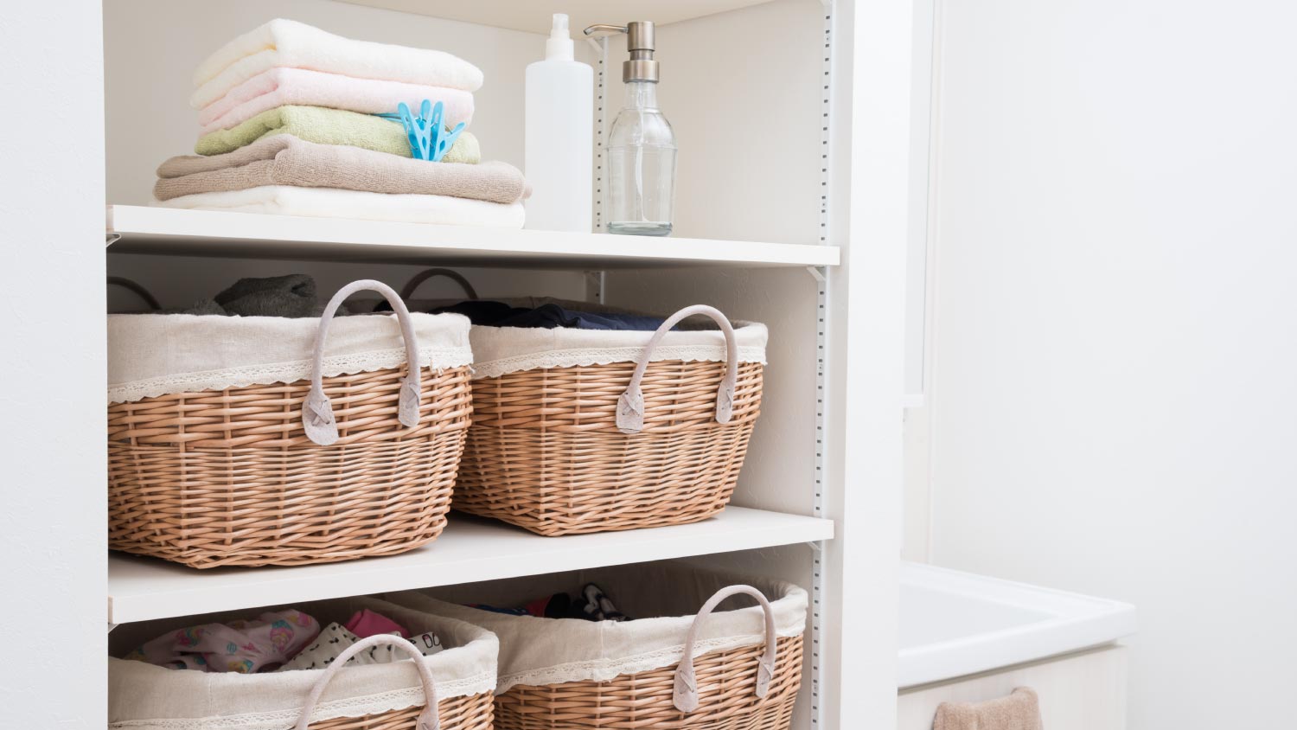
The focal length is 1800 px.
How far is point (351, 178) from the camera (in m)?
1.34
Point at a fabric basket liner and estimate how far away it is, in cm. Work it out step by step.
Position in the image: (614, 637)
Edges: (388, 598), (804, 610)
Apparent span = √((804 - 388)² + (610 - 598)²) = 416 px
Physical span ≈ 35.0 cm
Distance = focal length × physical span / apparent span = 1800 × 35.0 / 416 = 151.4 cm
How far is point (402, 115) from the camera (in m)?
1.40
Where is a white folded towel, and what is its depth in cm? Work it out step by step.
Position in the image: (355, 207)
Edges: (153, 204), (521, 214)
Apparent span = √((521 - 153)² + (214 - 204)²) = 368 px
Physical span ≈ 27.8 cm
Distance = focal length × physical span / apparent span = 1800 × 27.8 / 368 = 136.0 cm
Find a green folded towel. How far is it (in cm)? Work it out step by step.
Position in the image: (329, 131)
Edges: (201, 137), (476, 139)
Apparent span = √((476 - 201)² + (139 - 137)²) = 275 px
Physical span ≈ 21.1 cm
Distance = focal length × physical span / apparent span = 1800 × 21.1 / 275 = 138.1 cm
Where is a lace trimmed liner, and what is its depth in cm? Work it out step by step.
Position in the image: (284, 374)
Edges: (108, 392), (471, 350)
Apparent span = √((471 - 108)² + (392 - 350)²) = 365 px
Physical span ≈ 26.1 cm
Distance = focal length × physical span / apparent span = 1800 × 26.1 / 365 = 128.7 cm
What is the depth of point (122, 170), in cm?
159.6
